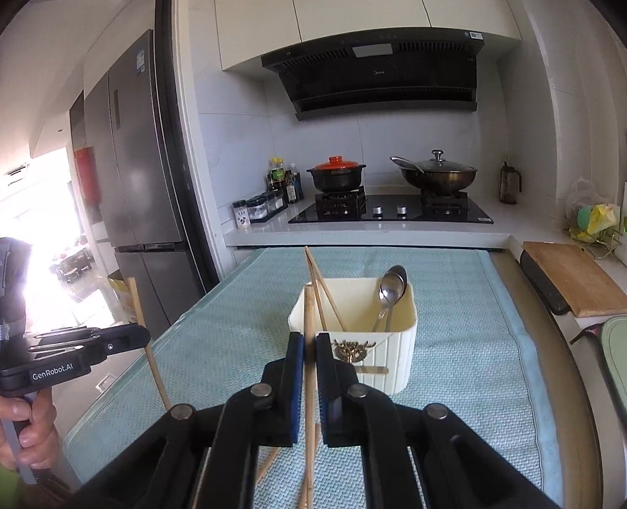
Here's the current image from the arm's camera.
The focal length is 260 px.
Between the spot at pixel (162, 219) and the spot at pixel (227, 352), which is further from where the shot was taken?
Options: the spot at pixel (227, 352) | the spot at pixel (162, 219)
the spot at pixel (162, 219)

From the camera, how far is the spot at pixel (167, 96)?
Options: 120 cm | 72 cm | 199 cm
72 cm

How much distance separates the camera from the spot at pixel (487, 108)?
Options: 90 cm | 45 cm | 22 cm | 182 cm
90 cm

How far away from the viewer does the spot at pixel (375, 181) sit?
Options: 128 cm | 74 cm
128 cm

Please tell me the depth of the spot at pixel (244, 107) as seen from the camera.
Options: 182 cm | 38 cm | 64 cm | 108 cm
108 cm

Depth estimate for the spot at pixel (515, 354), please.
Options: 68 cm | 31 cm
31 cm

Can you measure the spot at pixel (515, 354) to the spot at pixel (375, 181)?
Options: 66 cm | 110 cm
110 cm

